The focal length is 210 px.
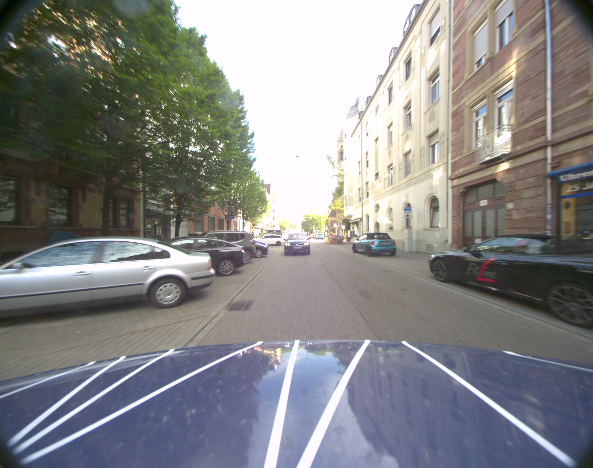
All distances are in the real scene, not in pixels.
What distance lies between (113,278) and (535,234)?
11.7m

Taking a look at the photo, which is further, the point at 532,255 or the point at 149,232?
the point at 149,232

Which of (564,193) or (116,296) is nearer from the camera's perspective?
(116,296)

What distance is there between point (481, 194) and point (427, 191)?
2905 millimetres

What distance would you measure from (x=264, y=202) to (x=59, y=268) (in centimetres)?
2733

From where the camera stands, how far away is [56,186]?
10.1 metres

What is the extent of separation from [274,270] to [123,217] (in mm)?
13320

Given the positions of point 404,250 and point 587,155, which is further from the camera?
point 404,250

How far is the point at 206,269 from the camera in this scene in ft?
15.9

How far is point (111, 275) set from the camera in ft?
12.4

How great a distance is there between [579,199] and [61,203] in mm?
21147

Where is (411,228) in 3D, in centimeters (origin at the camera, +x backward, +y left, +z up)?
(-1507, -824, 56)

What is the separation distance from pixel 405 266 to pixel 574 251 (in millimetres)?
5868

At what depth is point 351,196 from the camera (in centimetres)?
3093

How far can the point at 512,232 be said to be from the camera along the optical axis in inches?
304

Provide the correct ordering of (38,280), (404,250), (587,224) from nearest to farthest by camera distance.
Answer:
(38,280), (587,224), (404,250)

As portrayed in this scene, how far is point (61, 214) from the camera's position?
10.9 m

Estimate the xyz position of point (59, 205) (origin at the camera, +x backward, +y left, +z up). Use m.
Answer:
(-11.21, 12.84, 1.68)

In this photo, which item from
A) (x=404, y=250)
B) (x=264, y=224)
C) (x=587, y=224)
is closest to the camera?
(x=587, y=224)

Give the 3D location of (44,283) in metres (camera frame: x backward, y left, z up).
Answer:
(-3.35, 4.06, -0.76)

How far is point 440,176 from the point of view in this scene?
1185cm

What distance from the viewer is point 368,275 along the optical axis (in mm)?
7741

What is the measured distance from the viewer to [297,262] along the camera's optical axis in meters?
11.8
